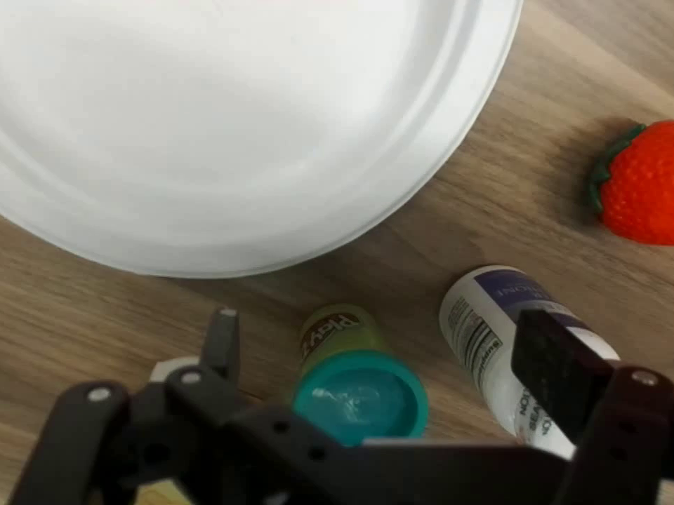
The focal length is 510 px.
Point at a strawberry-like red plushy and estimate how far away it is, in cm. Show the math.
Pixel: (665, 184)
Opposite edges: (656, 122), (656, 245)
Span in pixels = 245 - 122 = 123 px
True span: about 4.5 cm
Depth = focal length * true span / span in pixels = 510 * 4.5 / 123 = 18.7 cm
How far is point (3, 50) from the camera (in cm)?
18.4
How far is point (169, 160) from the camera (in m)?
0.202
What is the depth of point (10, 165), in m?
0.187
